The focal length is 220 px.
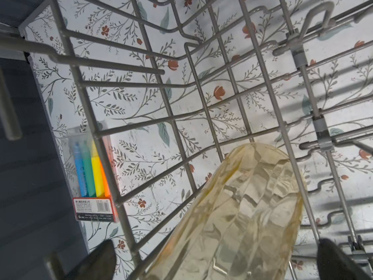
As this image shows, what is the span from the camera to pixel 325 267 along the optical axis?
0.083 metres

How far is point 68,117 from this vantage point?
1.355 feet

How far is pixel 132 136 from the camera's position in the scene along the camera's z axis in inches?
13.59

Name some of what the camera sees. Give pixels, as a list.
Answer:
- yellowish patterned glass [228, 228]

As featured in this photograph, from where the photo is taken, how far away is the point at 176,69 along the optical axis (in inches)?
11.39

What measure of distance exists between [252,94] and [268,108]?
24mm

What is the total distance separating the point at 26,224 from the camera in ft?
1.481

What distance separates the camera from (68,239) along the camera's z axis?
500mm

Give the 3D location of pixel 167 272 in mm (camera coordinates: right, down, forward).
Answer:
(-8, 57, 109)

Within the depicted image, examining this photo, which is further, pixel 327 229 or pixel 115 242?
pixel 115 242

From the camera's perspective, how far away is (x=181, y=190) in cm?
31.7

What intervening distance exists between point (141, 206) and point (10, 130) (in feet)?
0.911

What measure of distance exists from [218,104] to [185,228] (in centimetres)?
16.7

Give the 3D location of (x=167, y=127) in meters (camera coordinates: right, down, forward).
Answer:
(-0.023, -0.017, 0.311)

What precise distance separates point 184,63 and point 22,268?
1.415 feet

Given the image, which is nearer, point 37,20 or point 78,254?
point 37,20

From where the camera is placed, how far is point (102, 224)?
412mm

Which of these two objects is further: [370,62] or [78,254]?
[78,254]
